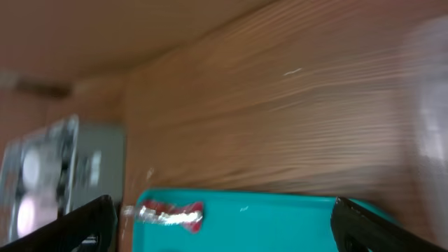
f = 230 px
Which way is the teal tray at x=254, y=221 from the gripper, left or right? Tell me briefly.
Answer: Hmm, right.
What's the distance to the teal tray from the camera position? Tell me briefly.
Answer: Maybe 31.4 centimeters.
